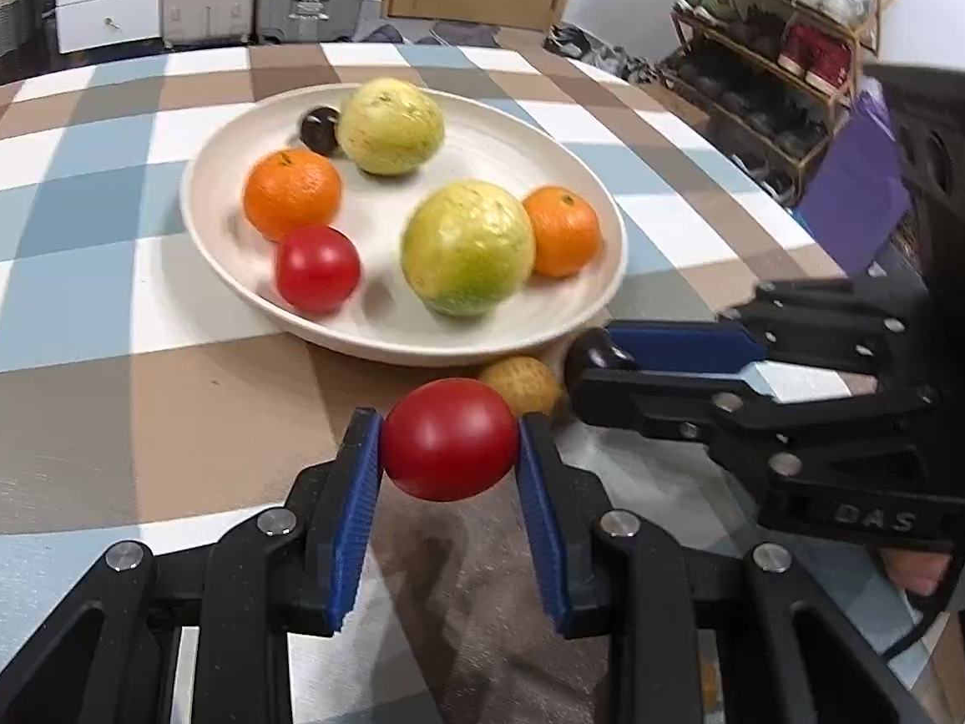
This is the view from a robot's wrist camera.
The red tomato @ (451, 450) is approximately 0.031 m in width.
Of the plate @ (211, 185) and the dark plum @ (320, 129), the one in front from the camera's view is the plate.
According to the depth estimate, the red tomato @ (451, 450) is 0.106 m from the camera.
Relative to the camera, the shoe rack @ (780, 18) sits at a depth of 1.243 m.
